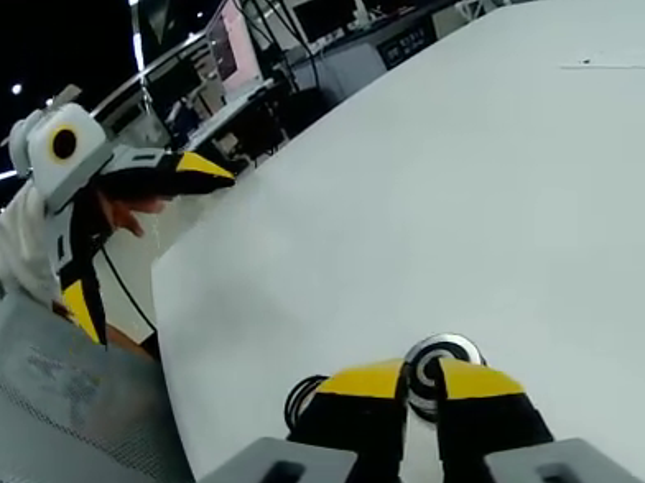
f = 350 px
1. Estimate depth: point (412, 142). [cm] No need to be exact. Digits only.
38
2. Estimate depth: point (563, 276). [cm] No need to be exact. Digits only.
16
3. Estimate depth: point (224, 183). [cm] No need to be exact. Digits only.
25
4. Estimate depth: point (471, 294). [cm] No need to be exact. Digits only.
19
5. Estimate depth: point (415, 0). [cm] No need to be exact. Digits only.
202
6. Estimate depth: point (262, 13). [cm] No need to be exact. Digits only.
458
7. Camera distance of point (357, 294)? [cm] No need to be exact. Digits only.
25
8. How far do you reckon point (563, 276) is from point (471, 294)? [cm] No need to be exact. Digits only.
5
